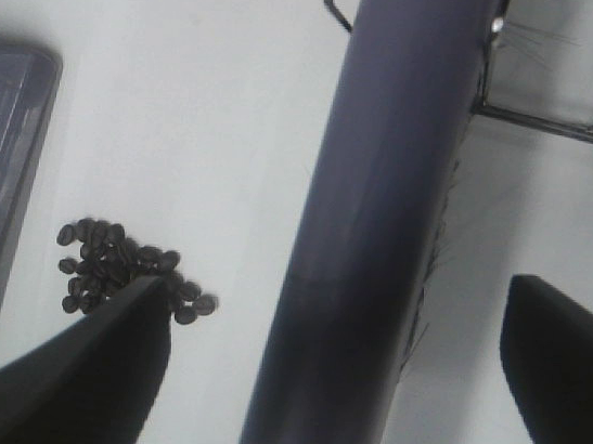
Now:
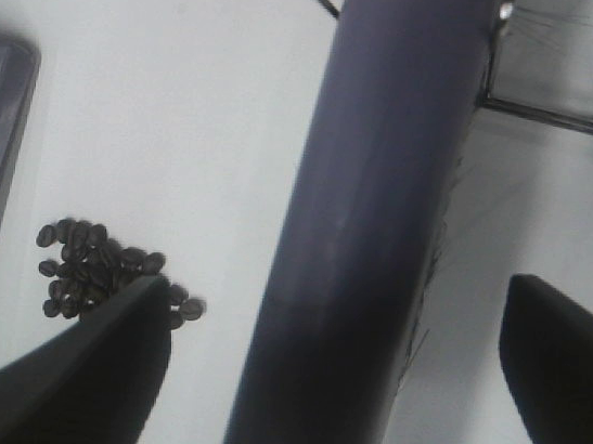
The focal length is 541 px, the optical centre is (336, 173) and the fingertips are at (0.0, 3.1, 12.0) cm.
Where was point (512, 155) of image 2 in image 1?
[506, 159]
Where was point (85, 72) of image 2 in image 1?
[105, 78]
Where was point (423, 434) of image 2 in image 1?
[423, 427]
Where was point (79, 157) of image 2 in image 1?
[99, 159]
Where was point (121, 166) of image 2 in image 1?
[139, 168]
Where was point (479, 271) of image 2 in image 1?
[476, 269]
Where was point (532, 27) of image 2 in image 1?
[523, 41]
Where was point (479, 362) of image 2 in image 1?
[477, 359]
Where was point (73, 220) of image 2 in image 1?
[92, 220]
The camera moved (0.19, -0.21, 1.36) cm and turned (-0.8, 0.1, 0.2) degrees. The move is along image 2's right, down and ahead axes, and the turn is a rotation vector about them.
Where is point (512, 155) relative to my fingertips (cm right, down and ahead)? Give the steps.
In image 1: (506, 159)
Lens distortion: small
With the camera's turn undone = (506, 159) rotated by (0.8, -0.1, -0.2) degrees = (505, 151)
Disparity in x = 505 - 512 = -7 px, too small to triangulate
Depth: about 18.8 cm
Right of the camera = (x - centre x) * depth / focal length = (512 - 336) * 18.8 / 541 = 6.1 cm
Down from the camera = (y - centre y) * depth / focal length = (155 - 173) * 18.8 / 541 = -0.6 cm
From the fingertips = (right, down, depth) - fingertips = (6.1, -0.6, 18.8) - (0.0, 3.1, 12.0) = (6.1, -3.7, 6.8) cm
Between the fingers? no
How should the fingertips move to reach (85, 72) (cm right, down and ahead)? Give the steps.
In image 1: (105, 78)
Lens distortion: small
With the camera's turn undone = (105, 78) rotated by (0.8, -0.1, -0.2) degrees = (103, 71)
Disparity in x = 103 - 85 = 18 px
Pixels from centre = 103 - 336 = -233 px
Depth = (focal length * move right - pixels from centre * move ahead) / disparity = (541 * 0.19 - (-233) * 1.36) / 18 = (102.79 - (-316.88)) / 18 = 419.67 / 18 = 23.3 cm
Right of the camera = (x - centre x) * depth / focal length = (85 - 336) * 23.3 / 541 = -10.8 cm
Down from the camera = (y - centre y) * depth / focal length = (72 - 173) * 23.3 / 541 = -4.3 cm
From the fingertips = (right, down, depth) - fingertips = (-10.8, -4.3, 23.3) - (0.0, 3.1, 12.0) = (-10.8, -7.4, 11.3) cm
Between the fingers? no
